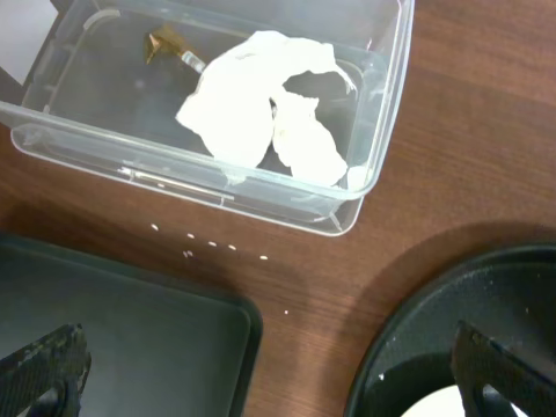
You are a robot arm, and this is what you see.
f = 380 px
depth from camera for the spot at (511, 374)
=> 73 millimeters
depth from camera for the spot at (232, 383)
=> 301 millimeters
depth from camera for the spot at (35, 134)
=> 314 millimeters
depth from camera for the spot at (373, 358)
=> 300 millimeters
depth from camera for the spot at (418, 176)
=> 355 millimeters
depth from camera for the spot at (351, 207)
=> 337 millimeters
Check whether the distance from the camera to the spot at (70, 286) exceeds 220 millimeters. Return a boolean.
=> true
